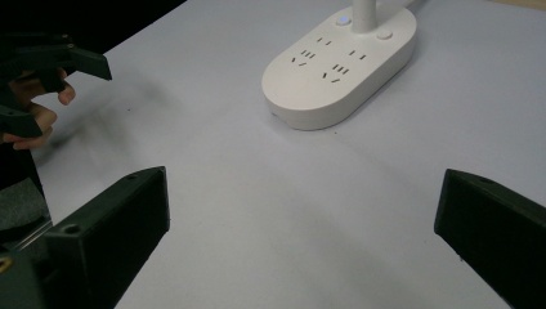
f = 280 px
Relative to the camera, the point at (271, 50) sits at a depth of 36cm.
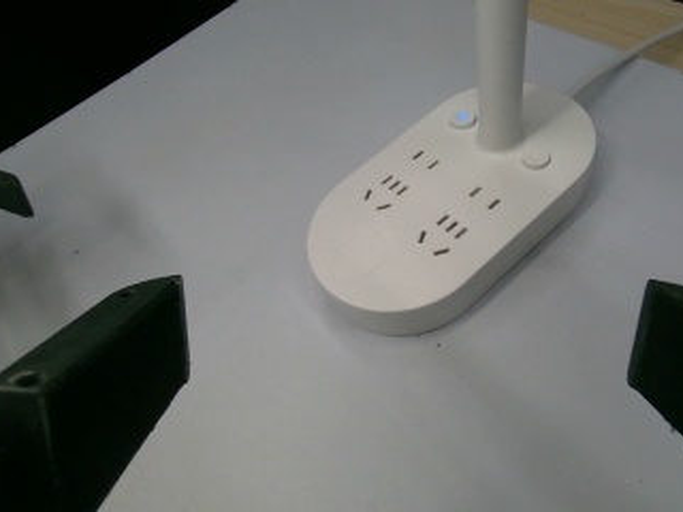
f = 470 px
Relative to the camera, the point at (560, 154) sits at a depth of 24cm.
